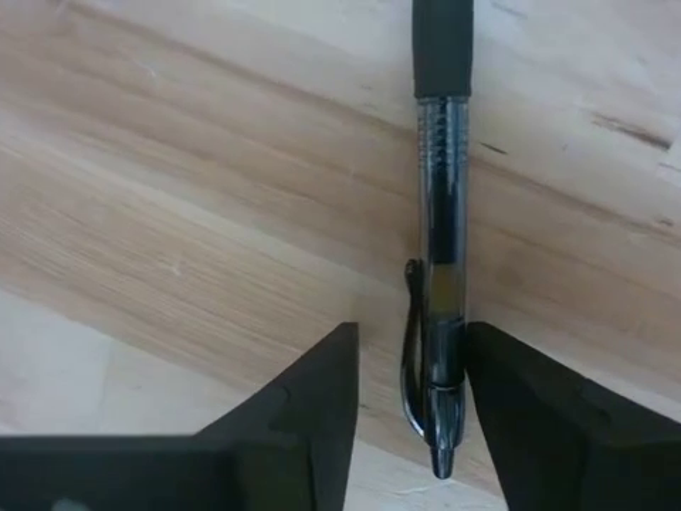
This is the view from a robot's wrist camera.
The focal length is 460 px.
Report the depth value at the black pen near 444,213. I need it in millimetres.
75
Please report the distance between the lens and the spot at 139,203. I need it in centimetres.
8.9
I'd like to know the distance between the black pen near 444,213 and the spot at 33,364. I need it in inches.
3.7
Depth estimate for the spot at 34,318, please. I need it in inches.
4.0
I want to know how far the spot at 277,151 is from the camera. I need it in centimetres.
8.2
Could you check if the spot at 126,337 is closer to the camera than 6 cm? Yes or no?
no
